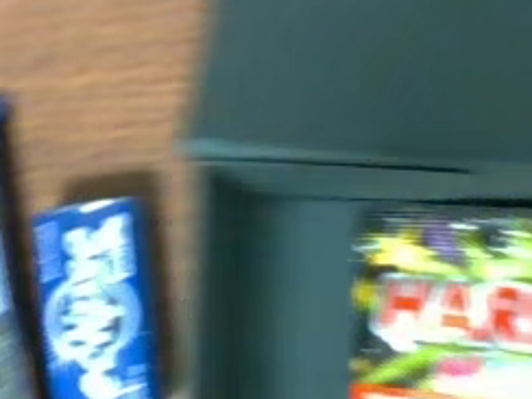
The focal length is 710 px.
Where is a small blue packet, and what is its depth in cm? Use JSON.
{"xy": [90, 245], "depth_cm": 25.4}
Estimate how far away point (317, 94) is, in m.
0.205
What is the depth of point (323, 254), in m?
0.269
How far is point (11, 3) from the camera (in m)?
0.285
